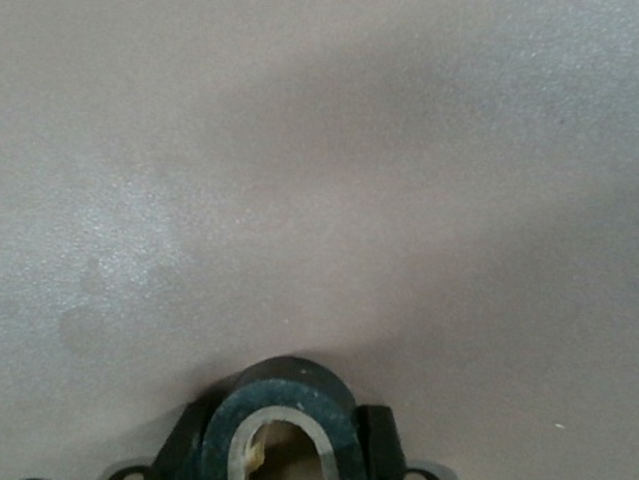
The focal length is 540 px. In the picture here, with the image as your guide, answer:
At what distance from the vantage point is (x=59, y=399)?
15.1 cm

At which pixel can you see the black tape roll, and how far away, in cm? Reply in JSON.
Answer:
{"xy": [278, 472], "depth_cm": 15.1}

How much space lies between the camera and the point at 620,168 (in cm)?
14.2

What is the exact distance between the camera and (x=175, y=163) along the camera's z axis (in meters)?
0.14

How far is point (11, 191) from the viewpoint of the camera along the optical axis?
146mm

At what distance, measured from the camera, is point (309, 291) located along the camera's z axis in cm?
14.7

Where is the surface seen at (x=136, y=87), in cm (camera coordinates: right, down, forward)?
(-4.8, -4.0, 14.2)

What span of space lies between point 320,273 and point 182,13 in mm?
76

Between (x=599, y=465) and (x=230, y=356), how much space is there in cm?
10.9

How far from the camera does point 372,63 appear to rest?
14.1 centimetres

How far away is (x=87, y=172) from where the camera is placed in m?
0.14

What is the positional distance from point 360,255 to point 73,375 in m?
0.09

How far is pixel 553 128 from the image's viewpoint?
0.14 m

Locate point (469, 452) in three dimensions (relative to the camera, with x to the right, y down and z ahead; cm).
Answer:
(4.2, 6.0, 15.1)

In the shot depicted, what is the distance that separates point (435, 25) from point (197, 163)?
0.07m
